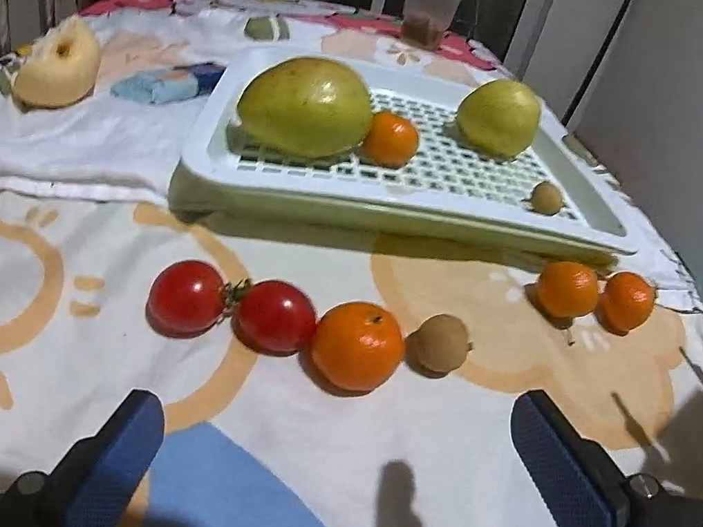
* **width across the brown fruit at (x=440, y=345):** 26 mm
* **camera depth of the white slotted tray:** 304 mm
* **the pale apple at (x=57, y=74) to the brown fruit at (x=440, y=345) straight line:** 340 mm
